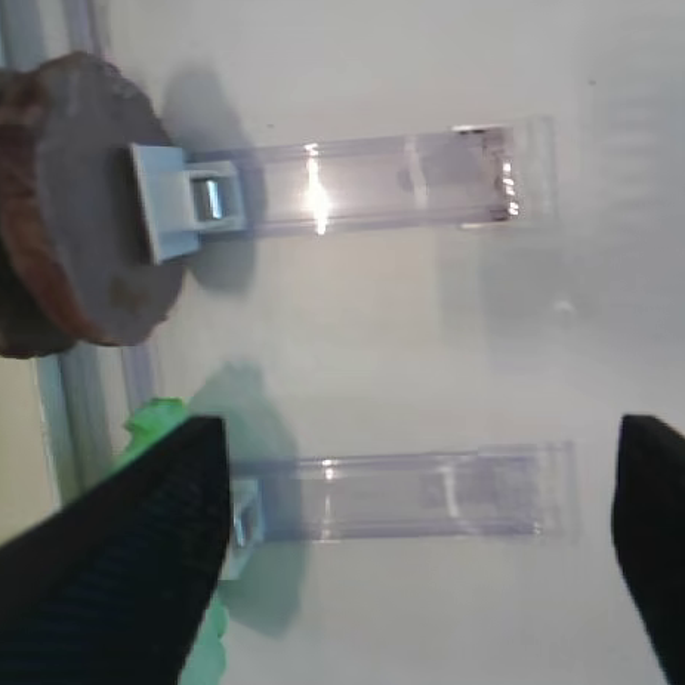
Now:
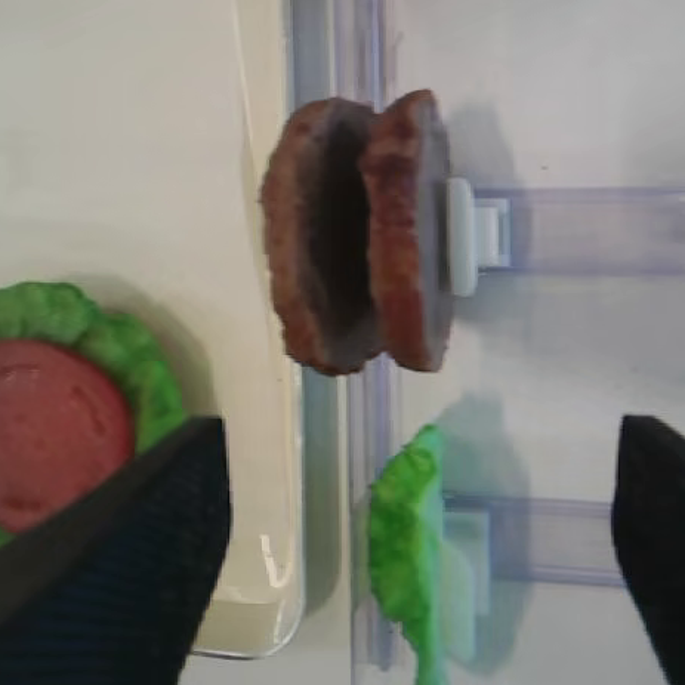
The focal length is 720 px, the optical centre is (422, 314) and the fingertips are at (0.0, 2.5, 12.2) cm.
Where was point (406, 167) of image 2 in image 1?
[21, 136]
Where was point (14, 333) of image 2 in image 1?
out of view
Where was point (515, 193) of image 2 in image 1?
[243, 153]
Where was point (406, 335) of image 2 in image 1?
[59, 309]
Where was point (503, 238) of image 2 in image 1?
[229, 201]
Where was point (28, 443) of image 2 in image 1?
out of view
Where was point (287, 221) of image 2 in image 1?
out of view
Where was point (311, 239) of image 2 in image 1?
out of view
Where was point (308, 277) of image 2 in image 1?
out of view
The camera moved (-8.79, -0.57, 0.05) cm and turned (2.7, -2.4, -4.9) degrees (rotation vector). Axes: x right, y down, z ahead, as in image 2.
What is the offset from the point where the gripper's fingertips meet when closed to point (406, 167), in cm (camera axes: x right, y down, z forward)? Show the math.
Match in image 1: (21, 136)
Lens distortion: small
With the camera's turn undone = (21, 136) rotated by (-2.7, 2.4, 4.9) degrees = (78, 144)
Shift in x = 78 - 406 = -328 px
Pixels from centre = 78 - 422 = -344 px
Depth = (focal length · move right - pixels from centre · move ahead) / shift = (720 · (-8.79) - (-344) · 0.05) / (-328) = (-6328.8 - (-17.2)) / (-328) = -6311.6 / (-328) = 19.2 cm
Right of the camera = (x - centre x) · depth / focal length = (406 - 422) · 19.2 / 720 = -0.4 cm
Down from the camera = (y - centre y) · depth / focal length = (167 - 314) · 19.2 / 720 = -3.9 cm
From the fingertips = (right, down, depth) - fingertips = (-0.4, -3.9, 19.2) - (0.0, 2.5, 12.2) = (-0.4, -6.4, 7.0) cm
Is that point where the fingertips would close? no
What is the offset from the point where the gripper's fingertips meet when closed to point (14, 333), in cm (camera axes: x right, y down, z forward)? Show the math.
Match in image 1: out of view, so can't triangulate
Estimated depth ≈ 29.8 cm
Right of the camera ≈ -16.7 cm
Down from the camera ≈ 0.8 cm
From the fingertips = (right, down, depth) - fingertips = (-16.7, 0.8, 29.8) - (0.0, 2.5, 12.2) = (-16.7, -1.7, 17.6) cm
Is that point where the fingertips would close? no
